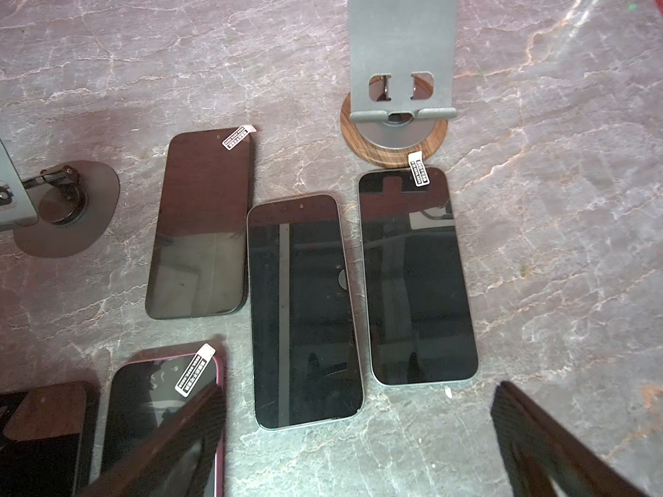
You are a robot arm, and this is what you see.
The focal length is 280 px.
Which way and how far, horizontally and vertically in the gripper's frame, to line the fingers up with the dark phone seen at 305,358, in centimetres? The gripper should go 3.1 cm to the left and 6.1 cm down.
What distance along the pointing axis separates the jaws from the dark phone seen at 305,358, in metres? 0.072 m forward.
